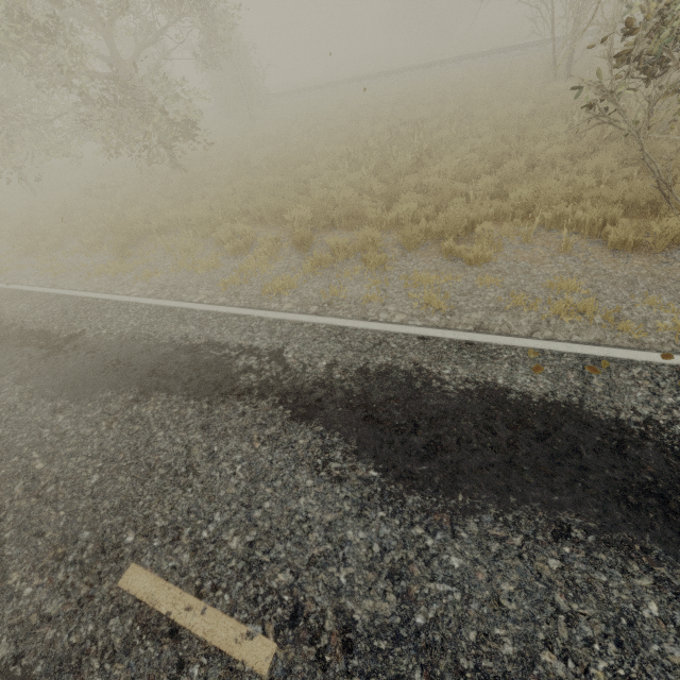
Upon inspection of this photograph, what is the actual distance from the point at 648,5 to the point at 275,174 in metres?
9.87

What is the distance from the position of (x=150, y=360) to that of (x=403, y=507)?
4.24 m

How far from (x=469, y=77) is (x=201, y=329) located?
22.3 m

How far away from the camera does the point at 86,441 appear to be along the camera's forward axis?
4113mm

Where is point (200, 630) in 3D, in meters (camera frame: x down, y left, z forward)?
(2.14, 1.03, 2.51)

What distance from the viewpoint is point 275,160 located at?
45.2ft

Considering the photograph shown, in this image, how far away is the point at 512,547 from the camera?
254 cm

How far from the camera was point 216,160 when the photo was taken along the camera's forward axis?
1428 cm

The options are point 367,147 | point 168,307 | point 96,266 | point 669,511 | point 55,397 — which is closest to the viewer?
point 669,511

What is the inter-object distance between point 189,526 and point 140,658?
2.90 feet

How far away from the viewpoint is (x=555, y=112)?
11.1 metres

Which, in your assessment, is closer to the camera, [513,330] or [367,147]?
[513,330]

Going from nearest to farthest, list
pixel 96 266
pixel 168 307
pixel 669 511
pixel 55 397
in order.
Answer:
pixel 669 511, pixel 55 397, pixel 168 307, pixel 96 266

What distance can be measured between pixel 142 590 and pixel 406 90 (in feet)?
76.8

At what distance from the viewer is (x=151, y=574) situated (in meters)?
2.86

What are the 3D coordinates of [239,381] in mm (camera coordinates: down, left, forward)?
(549, 1314, 4449)

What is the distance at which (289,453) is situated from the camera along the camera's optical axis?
349 cm

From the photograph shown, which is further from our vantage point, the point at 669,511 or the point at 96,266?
the point at 96,266

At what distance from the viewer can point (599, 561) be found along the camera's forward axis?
7.84ft

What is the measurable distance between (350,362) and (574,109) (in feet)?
39.4

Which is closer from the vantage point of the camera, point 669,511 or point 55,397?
point 669,511

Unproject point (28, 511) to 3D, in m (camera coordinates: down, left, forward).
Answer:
(1.78, 3.24, 3.53)
